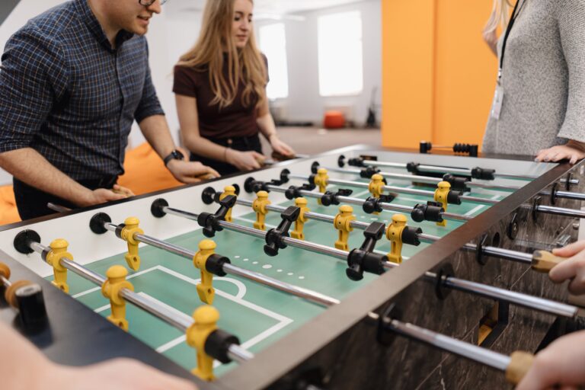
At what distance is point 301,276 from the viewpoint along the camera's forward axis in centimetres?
113

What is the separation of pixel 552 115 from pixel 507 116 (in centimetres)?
19

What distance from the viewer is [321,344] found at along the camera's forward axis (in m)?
0.55

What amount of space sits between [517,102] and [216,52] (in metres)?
1.45

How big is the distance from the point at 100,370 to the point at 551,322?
150 cm

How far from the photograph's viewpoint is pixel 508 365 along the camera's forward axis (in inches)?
22.9

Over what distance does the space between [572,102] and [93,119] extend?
182 centimetres

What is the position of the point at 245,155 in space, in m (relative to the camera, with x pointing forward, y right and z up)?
(2.06, -0.21, 0.18)

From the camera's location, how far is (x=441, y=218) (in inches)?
48.1

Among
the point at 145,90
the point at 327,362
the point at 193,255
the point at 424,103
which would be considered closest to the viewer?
the point at 327,362

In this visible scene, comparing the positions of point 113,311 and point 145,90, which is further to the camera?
point 145,90

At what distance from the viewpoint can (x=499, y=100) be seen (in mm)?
2027

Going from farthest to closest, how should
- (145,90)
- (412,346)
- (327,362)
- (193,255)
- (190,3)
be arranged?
(190,3) → (145,90) → (193,255) → (412,346) → (327,362)

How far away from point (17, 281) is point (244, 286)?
487 mm

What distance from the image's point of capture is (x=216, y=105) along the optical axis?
240 cm

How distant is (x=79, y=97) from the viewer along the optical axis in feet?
5.48

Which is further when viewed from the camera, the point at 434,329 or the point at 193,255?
the point at 193,255

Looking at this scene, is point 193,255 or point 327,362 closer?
point 327,362

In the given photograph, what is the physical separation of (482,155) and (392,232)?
108 centimetres

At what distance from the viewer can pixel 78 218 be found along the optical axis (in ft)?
4.13

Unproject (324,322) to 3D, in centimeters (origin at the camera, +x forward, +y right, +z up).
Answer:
(60, 4, -17)

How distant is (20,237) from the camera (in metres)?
1.15

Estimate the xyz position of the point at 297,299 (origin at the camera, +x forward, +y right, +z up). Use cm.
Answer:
(103, 1, -24)
